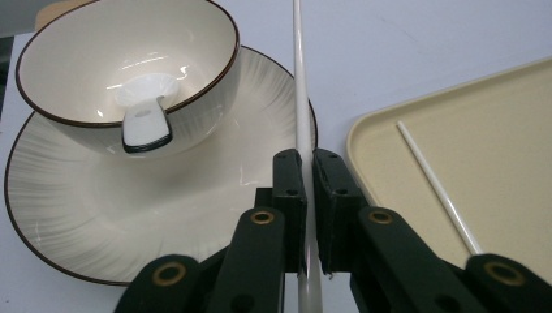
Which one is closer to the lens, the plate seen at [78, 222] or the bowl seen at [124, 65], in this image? the plate
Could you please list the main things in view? Bowl, spoon, plate, tray, two white sticks, black gripper, table
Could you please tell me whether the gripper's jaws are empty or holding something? Holding something
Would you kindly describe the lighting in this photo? The lighting is fairly soft and cool, with some bright reflections on the glossy dishes.
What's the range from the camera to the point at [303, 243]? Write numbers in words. eight centimetres
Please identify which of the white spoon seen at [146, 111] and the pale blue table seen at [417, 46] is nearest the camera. the white spoon
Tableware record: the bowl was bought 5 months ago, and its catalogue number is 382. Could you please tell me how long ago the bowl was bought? The bowl was bought 5 months ago.
